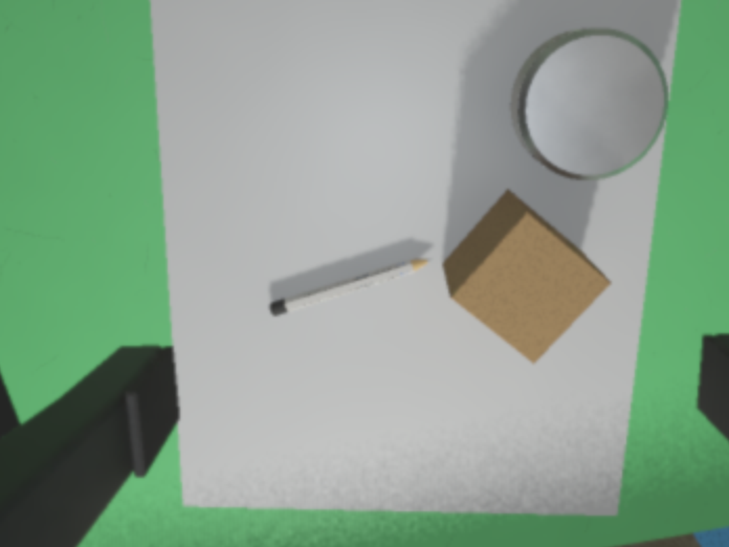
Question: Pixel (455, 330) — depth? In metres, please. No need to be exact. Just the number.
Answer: 0.49

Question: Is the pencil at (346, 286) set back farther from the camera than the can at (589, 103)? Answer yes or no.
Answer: Yes.

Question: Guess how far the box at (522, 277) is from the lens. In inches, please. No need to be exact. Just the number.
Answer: 16

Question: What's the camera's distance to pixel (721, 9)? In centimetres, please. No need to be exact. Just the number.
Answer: 42

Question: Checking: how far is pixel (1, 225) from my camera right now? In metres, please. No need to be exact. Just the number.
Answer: 0.48

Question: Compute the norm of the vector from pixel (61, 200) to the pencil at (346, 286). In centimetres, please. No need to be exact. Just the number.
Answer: 19

